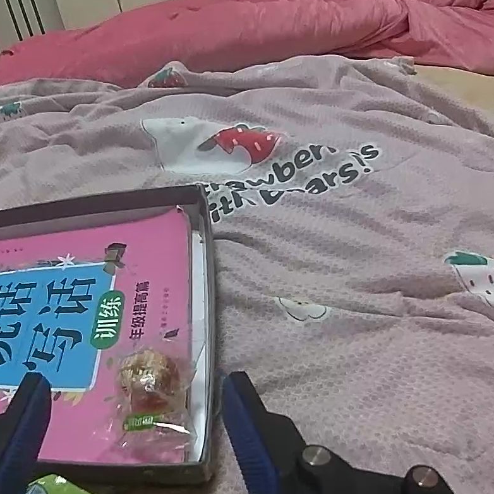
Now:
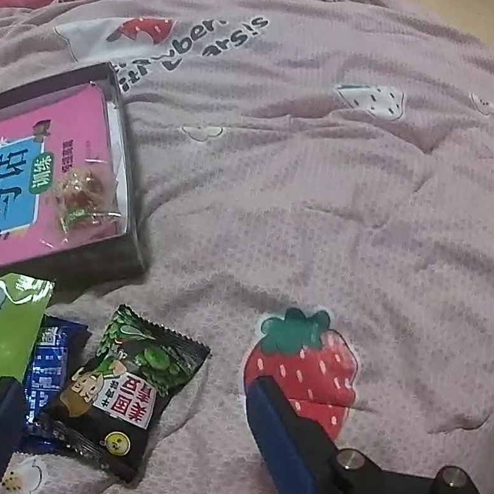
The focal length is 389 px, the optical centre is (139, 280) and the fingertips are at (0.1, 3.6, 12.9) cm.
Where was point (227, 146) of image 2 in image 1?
[328, 332]
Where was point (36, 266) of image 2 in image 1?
[86, 473]
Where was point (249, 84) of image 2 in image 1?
[357, 242]
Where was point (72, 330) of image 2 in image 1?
out of view
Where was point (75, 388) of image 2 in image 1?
out of view
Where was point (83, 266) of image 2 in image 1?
[141, 478]
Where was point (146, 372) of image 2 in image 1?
out of view
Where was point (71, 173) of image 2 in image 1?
[143, 352]
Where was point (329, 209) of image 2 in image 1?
[429, 444]
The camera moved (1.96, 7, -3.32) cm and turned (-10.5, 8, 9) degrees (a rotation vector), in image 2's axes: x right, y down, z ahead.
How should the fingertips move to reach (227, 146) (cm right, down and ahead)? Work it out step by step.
Same point in image 1: (328, 332)
Lens distortion: too large to triangulate
Depth ≈ 25.6 cm
Right of the camera ≈ 6.2 cm
Down from the camera ≈ -9.4 cm
From the fingertips = (right, down, depth) - fingertips = (6.2, -9.4, 25.6) - (0.1, 3.6, 12.9) = (6.1, -13.0, 12.7) cm
Between the fingers? no
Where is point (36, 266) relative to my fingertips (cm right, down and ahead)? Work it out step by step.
Same point in image 1: (86, 473)
Lens distortion: too large to triangulate
Depth ≈ 20.7 cm
Right of the camera = (x - centre x) * depth / focal length = (36 - 139) * 20.7 / 389 = -5.5 cm
Down from the camera = (y - centre y) * depth / focal length = (266 - 280) * 20.7 / 389 = -0.7 cm
From the fingertips = (right, down, depth) - fingertips = (-5.5, -0.7, 20.7) - (0.1, 3.6, 12.9) = (-5.6, -4.3, 7.8) cm
Between the fingers? no
